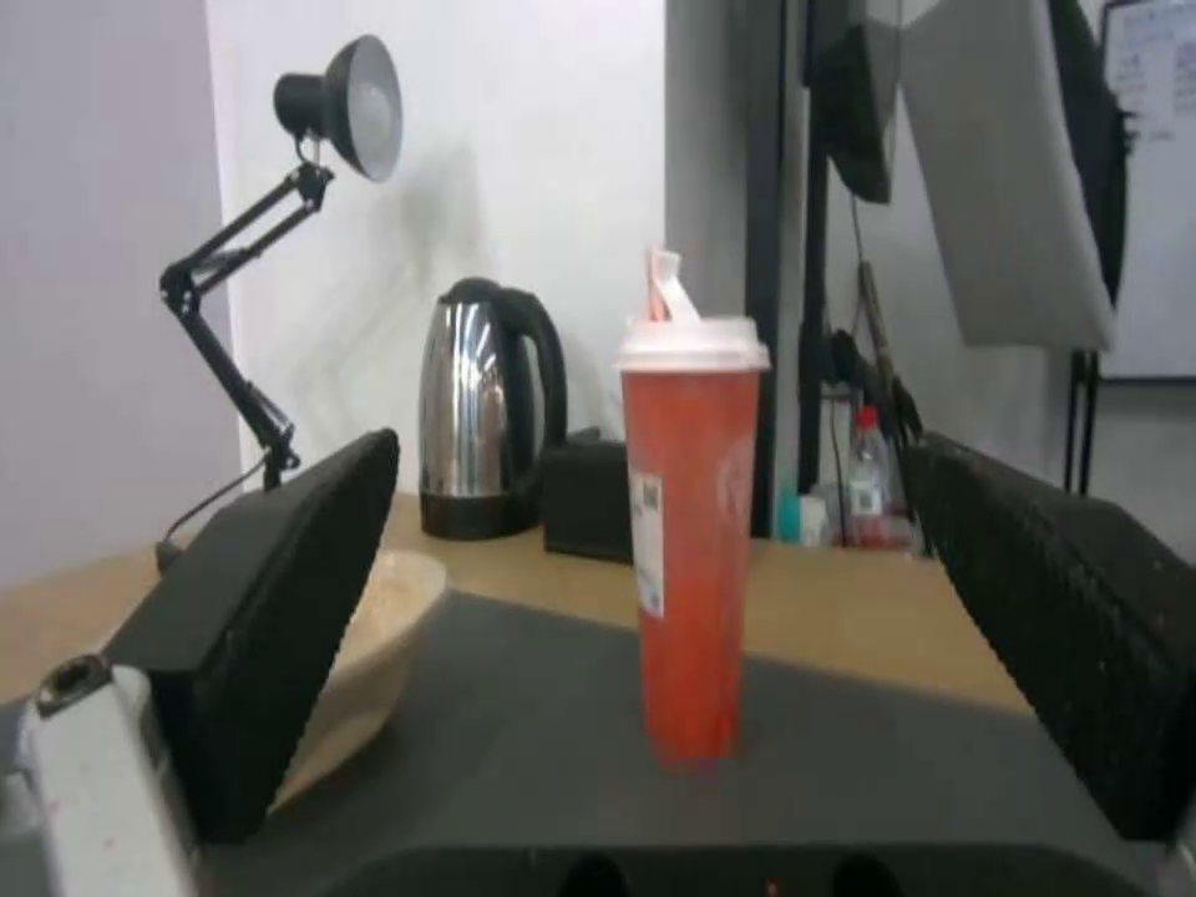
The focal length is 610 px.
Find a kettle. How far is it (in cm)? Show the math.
Position in the image: (480, 452)
Edge pixels: (420, 408), (566, 408)
Span in pixels = 566 - 420 = 146 px
Actual span ≈ 18.2 cm
Depth = focal length · actual span / span in pixels = 610 · 18.2 / 146 = 76.0 cm
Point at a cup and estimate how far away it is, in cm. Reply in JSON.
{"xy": [692, 371], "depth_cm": 29.4}
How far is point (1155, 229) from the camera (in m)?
2.086
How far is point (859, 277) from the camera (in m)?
2.507
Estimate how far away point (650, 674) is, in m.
0.347
